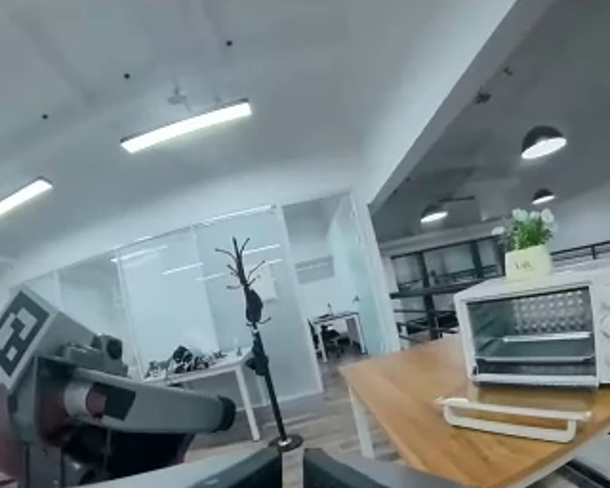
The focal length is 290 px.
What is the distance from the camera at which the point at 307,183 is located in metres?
3.780

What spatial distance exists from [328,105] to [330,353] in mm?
3839

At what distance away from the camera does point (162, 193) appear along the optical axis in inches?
146.51

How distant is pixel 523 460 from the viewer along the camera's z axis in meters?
0.353

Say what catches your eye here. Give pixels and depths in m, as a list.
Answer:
- white toaster oven (549, 323): 0.733 m

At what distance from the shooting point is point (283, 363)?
131.54 inches

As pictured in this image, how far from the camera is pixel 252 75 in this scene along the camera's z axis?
306.2 cm

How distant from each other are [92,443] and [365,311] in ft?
13.287

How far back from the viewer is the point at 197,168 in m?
3.789

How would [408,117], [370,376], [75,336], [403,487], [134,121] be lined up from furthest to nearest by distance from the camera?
[134,121] > [408,117] > [370,376] > [75,336] > [403,487]

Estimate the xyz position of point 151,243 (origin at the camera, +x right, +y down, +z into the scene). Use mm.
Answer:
(-2043, -72, 3589)

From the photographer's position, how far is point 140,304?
339.4cm

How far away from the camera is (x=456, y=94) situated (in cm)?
177.0

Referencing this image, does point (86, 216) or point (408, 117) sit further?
point (86, 216)

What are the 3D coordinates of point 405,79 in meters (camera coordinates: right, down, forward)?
(0.831, -1.414, 2.301)

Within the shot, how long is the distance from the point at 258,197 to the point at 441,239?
3.931 meters

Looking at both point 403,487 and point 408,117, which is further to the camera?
point 408,117

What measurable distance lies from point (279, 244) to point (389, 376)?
2873 mm
